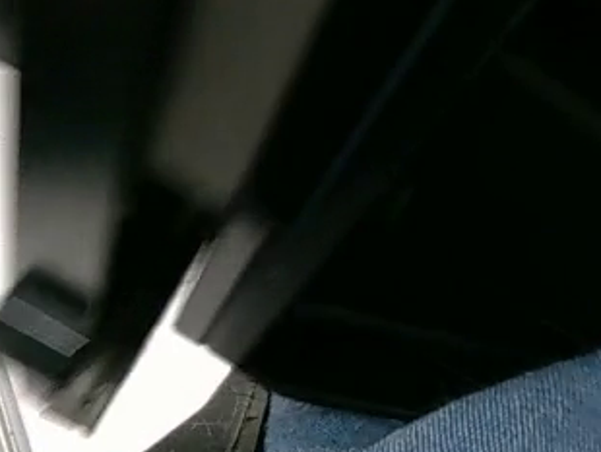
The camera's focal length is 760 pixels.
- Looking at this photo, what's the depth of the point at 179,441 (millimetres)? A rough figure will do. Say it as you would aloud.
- ninety-two millimetres
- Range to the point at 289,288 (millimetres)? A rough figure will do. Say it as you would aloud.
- seventy-seven millimetres
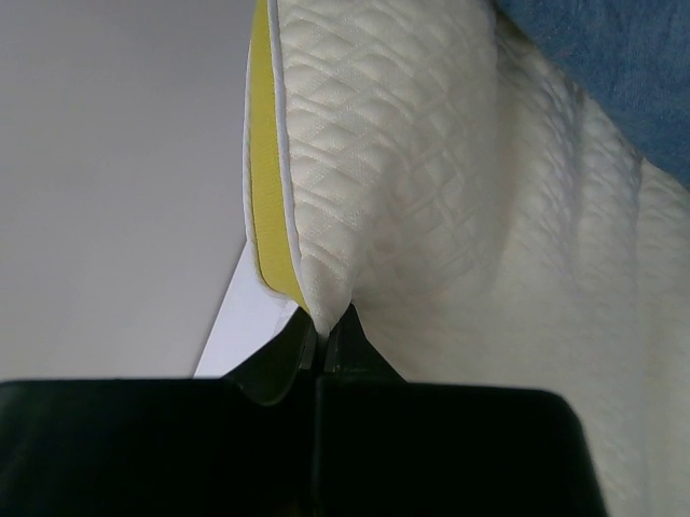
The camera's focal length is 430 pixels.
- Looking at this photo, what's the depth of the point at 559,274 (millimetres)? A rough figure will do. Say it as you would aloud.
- one hundred ninety-six millimetres
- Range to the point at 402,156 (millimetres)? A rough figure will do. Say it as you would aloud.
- one hundred thirty-four millimetres
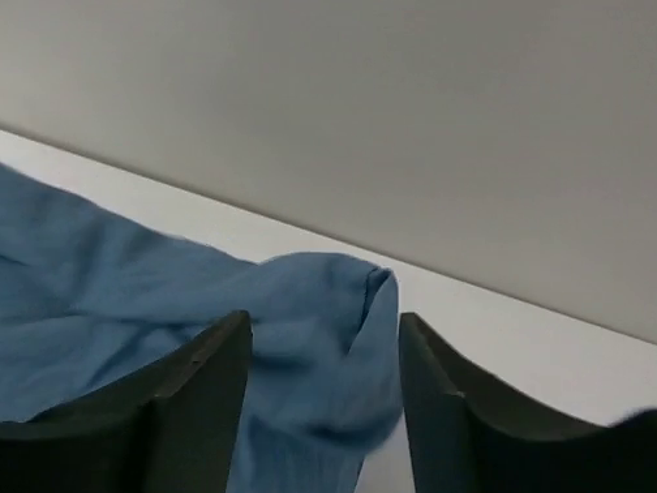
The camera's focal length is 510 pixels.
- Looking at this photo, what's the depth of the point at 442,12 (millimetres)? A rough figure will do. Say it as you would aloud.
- two hundred eighty-nine millimetres
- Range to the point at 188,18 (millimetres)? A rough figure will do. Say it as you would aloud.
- three hundred seventy-one millimetres
